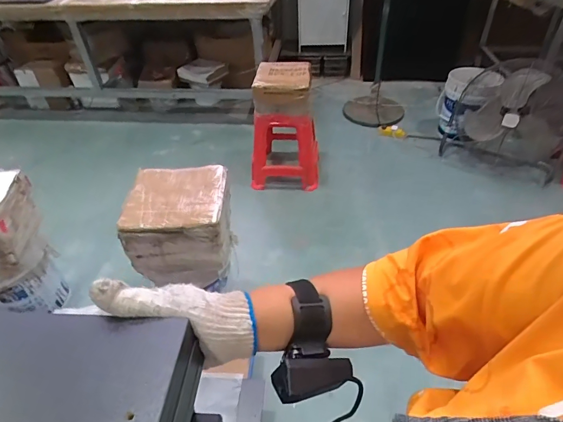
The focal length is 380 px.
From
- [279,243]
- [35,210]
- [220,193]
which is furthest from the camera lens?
[279,243]

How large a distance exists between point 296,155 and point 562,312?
266.2 cm

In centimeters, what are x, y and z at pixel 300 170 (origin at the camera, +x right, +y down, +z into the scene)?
(11.5, -25.2, 235.7)

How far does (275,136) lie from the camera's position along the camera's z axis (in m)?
2.626

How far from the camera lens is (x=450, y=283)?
0.310 m

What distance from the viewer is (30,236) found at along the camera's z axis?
57.28 inches

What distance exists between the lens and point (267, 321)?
0.338m

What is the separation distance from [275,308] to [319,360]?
2.39 inches

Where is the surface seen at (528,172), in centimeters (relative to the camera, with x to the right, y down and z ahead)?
(155.1, -23.9, 240.2)

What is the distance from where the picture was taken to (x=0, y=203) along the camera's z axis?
130.3cm

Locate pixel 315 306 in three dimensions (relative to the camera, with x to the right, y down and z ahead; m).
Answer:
(0.030, 0.085, 0.342)

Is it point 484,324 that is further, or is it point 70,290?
point 70,290

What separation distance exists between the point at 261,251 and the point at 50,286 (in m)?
0.965

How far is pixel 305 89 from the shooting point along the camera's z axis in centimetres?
198.4

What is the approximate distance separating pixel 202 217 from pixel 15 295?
0.871m

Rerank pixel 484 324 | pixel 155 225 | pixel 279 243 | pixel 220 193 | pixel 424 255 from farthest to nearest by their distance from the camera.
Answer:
pixel 279 243 > pixel 220 193 > pixel 155 225 > pixel 424 255 > pixel 484 324

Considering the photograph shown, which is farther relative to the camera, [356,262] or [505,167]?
[505,167]

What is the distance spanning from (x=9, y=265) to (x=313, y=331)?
55.67 inches

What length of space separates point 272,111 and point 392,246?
1047mm

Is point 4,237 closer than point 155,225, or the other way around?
point 155,225

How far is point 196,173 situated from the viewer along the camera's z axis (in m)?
1.347

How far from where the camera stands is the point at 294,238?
213.1cm

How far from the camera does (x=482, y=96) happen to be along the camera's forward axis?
2.312m
